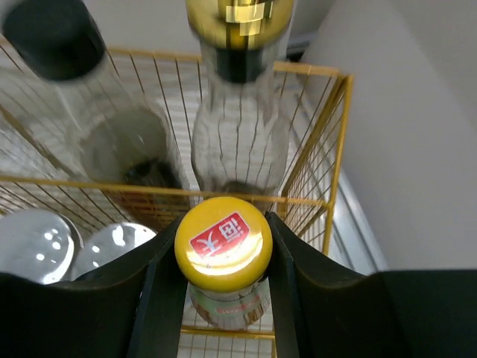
Prompt: How far past the fingertips, in the pointing direction, is the bottle near (120,138), in cm? Leave out the unit.
Response: 4.4

Prompt: My fingers vs the bottle near (120,138): how far apart, left to right, in cm? Leave out the unit. Positive means left.
Response: +6.2

